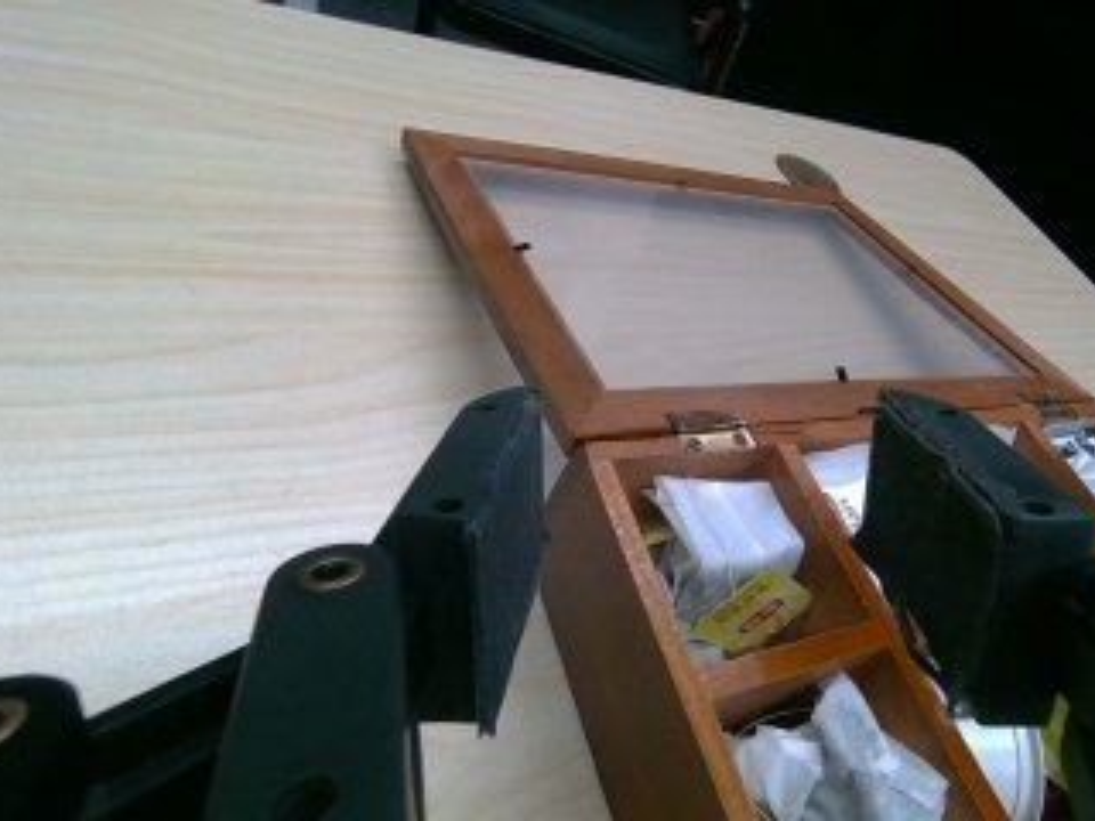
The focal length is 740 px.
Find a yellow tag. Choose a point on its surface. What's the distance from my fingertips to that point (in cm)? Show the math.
Where the fingertips would meet: at (714, 452), depth ~ 11.2 cm
Yellow tag: at (771, 600), depth ~ 19.4 cm
Ahead = object depth - fingertip depth = 19.4 - 11.2 = 8.2 cm
Right of the fingertips ~ 2.3 cm
Down from the fingertips ~ 4.4 cm
Distance = sqrt(ahead**2 + right**2 + down**2) = sqrt(8.2**2 + 2.3**2 + 4.4**2) = 9.6 cm
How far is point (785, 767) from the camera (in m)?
0.162
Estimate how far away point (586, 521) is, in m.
0.186
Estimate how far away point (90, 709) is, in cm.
15.4
